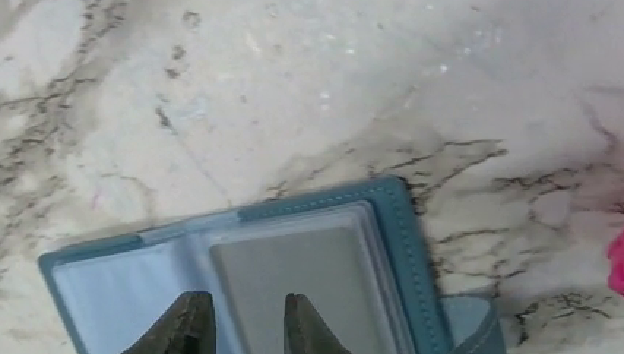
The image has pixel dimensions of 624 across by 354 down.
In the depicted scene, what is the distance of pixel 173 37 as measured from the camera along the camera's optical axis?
0.205 metres

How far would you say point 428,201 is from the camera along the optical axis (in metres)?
0.186

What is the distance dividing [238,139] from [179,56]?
3.3 centimetres

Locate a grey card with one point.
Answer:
(301, 284)

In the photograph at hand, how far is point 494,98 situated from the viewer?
0.560 feet

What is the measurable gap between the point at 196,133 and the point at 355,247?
0.218 feet

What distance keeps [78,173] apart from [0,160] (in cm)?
4.3

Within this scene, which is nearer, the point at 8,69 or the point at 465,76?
the point at 465,76

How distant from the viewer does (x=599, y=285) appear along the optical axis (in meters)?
0.174

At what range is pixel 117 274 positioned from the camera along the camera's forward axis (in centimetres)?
22.9

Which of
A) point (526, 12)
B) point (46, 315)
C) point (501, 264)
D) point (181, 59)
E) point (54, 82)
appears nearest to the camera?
point (526, 12)

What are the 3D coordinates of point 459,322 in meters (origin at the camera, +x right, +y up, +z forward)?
(0.044, -0.044, 0.192)

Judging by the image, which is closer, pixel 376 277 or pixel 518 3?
pixel 518 3

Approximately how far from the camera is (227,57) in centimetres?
19.9

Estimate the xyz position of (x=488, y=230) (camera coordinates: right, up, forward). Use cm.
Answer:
(5.0, -1.5, 18.2)

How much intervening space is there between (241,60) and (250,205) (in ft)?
0.156

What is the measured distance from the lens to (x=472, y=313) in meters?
0.188

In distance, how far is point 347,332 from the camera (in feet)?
0.654
